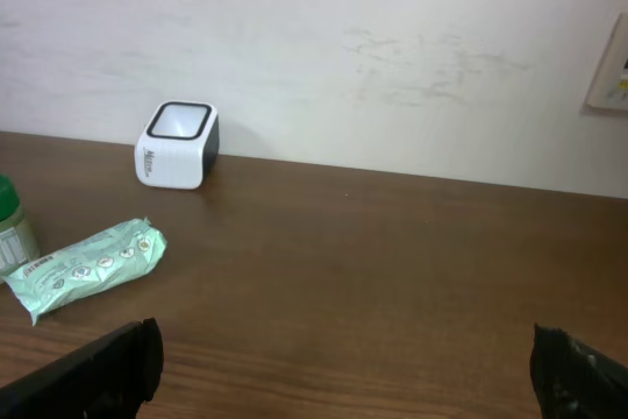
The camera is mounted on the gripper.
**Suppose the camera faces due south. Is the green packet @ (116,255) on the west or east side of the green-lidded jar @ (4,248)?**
west

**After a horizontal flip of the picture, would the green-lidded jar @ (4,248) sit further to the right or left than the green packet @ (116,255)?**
right

